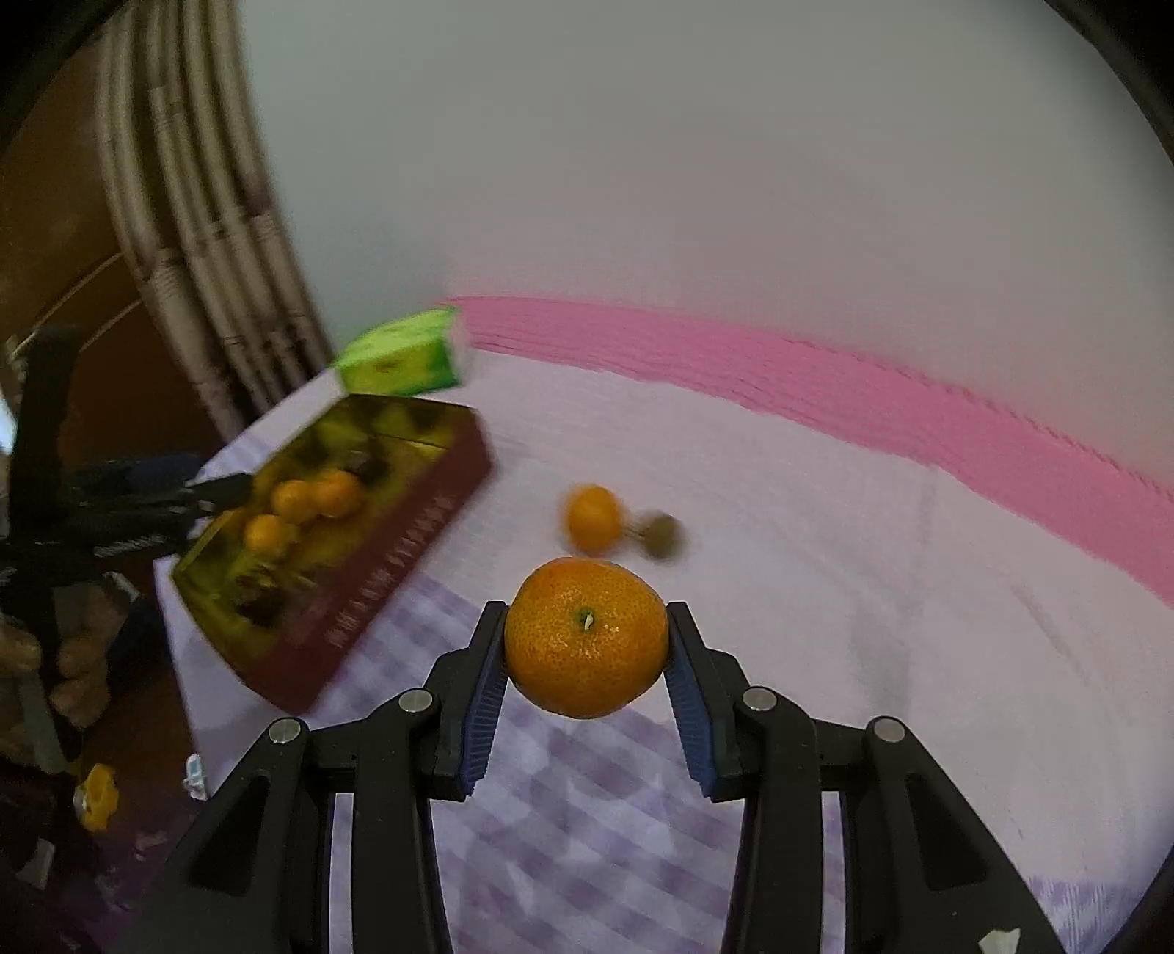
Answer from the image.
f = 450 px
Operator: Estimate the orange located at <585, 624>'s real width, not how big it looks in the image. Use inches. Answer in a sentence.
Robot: To fit around the orange located at <585, 624>, the fingers should spread 1.5 in.
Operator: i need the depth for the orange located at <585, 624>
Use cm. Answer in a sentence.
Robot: In camera coordinates, the orange located at <585, 624> has a depth of 9.6 cm.
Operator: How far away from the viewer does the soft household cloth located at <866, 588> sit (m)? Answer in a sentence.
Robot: From the viewpoint of this photo, the soft household cloth located at <866, 588> is 0.210 m away.
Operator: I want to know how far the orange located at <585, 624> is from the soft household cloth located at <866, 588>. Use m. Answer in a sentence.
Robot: The direct distance between the orange located at <585, 624> and the soft household cloth located at <866, 588> works out to 0.193 m.
